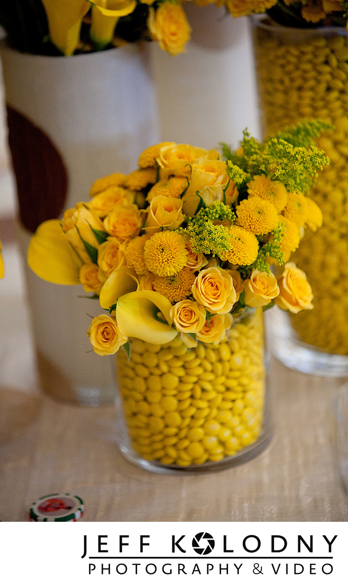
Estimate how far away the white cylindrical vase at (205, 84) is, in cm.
129.4
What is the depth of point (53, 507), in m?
1.088
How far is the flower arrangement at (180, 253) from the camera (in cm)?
106.8
